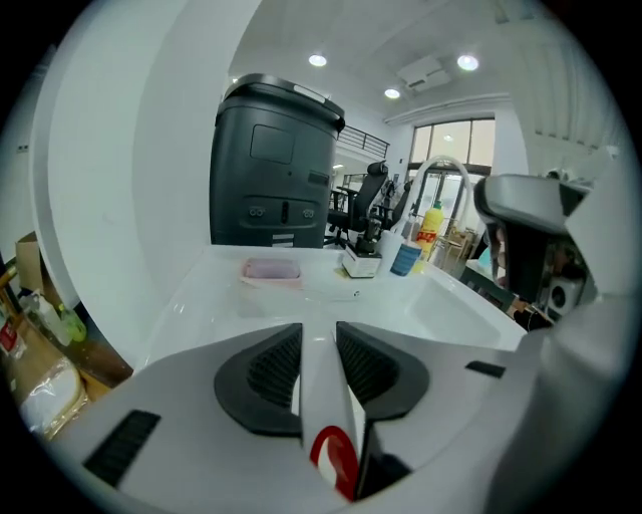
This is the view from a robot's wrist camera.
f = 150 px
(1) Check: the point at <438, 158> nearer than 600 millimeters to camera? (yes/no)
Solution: Yes.
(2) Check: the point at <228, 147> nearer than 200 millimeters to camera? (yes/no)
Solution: No.
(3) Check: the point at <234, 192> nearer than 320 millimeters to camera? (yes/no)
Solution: No.
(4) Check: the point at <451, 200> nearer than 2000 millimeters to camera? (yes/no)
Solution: No.
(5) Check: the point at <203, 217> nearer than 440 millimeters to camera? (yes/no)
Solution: Yes.
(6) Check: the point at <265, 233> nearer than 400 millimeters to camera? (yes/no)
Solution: No.
